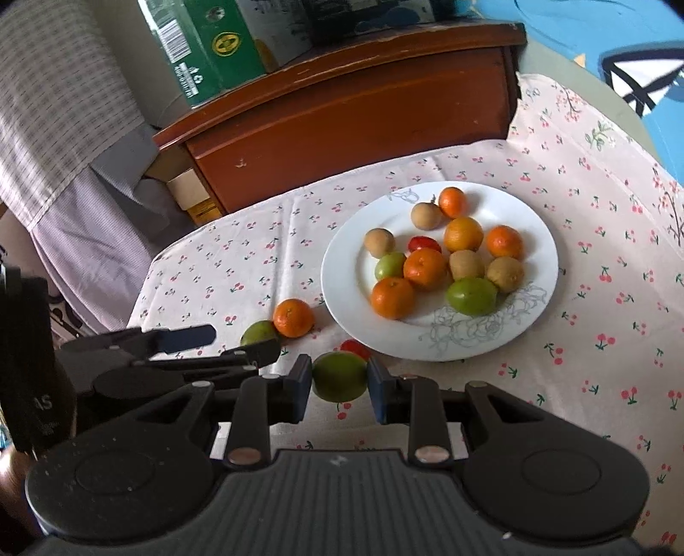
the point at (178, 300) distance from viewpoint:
35.7 cm
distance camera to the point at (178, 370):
15.3 cm
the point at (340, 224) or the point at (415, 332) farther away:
the point at (340, 224)
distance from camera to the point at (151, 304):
37.2 cm
